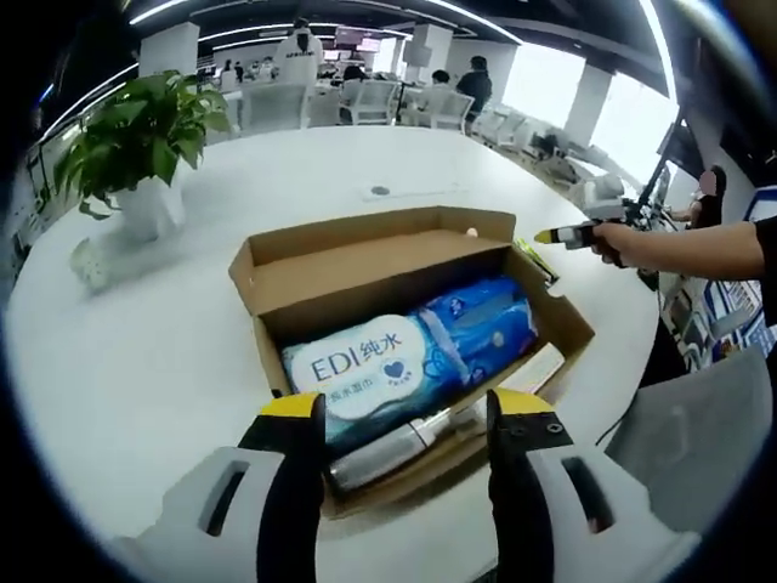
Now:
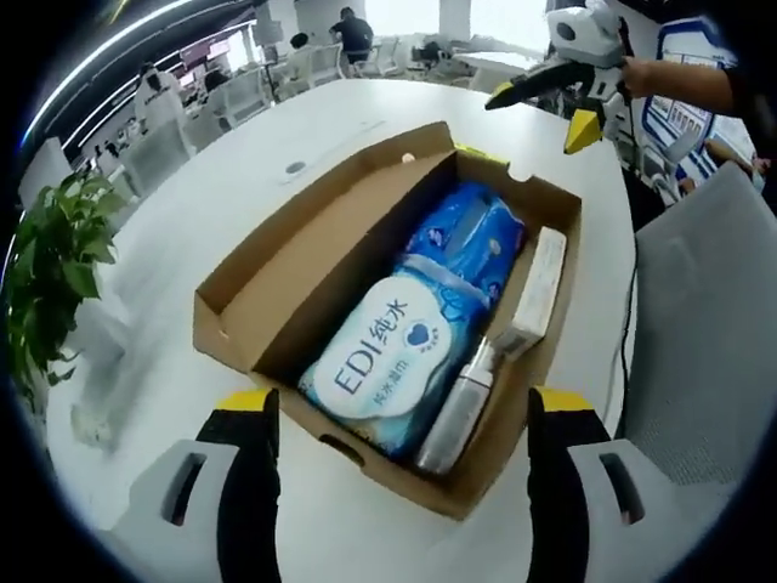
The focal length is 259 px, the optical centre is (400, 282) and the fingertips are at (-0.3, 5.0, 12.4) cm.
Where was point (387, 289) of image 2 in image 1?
[393, 324]
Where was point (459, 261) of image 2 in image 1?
[462, 334]
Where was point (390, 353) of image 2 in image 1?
[365, 370]
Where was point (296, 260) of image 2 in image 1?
[339, 264]
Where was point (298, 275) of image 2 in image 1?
[333, 274]
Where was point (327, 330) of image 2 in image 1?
[330, 327]
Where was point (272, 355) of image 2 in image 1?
[278, 316]
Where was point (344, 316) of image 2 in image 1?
[349, 324]
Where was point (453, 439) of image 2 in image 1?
[369, 467]
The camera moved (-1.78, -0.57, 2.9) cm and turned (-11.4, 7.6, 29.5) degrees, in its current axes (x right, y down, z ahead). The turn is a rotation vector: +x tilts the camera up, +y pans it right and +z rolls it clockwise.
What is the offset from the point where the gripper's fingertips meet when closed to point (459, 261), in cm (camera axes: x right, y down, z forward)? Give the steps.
In image 1: (462, 334)
Lens distortion: small
Without the rotation = (462, 334) rotated by (11.4, -7.6, -29.5) degrees = (432, 256)
Parallax in x = 432 - 459 = -27 px
Pixels from centre = 432 - 400 = 32 px
Depth = (focal length * move right - pixels from centre * move ahead) / parallax = (259 * (-1.78) - 32 * 2.9) / (-27) = (-461.02 - 92.8) / (-27) = -553.82 / (-27) = 20.5 cm
Right of the camera = (x - centre x) * depth / focal length = (459 - 400) * 20.5 / 259 = 4.7 cm
Down from the camera = (y - centre y) * depth / focal length = (261 - 282) * 20.5 / 259 = -1.7 cm
Offset = (right, down, depth) - fingertips = (4.7, -1.7, 20.5) - (-0.3, 5.0, 12.4) = (5.0, -6.7, 8.1) cm
Would the fingertips close on that exact spot? no
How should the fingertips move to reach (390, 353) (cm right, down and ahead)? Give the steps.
In image 1: (365, 370)
Lens distortion: small
Without the rotation = (365, 370) rotated by (11.4, -7.6, -29.5) degrees = (367, 332)
Parallax in x = 367 - 390 = -23 px
Pixels from centre = 367 - 400 = -33 px
Depth = (focal length * move right - pixels from centre * move ahead) / parallax = (259 * (-1.78) - (-33) * 2.9) / (-23) = (-461.02 - (-95.7)) / (-23) = -365.32 / (-23) = 15.9 cm
Right of the camera = (x - centre x) * depth / focal length = (390 - 400) * 15.9 / 259 = -0.6 cm
Down from the camera = (y - centre y) * depth / focal length = (353 - 282) * 15.9 / 259 = 4.4 cm
Offset = (right, down, depth) - fingertips = (-0.6, 4.4, 15.9) - (-0.3, 5.0, 12.4) = (-0.3, -0.6, 3.5) cm
Would the fingertips close on that exact spot? no
